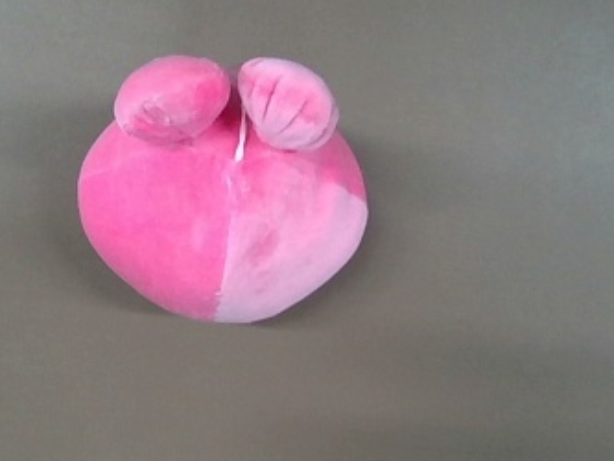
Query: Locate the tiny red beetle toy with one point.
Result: Not in this picture.
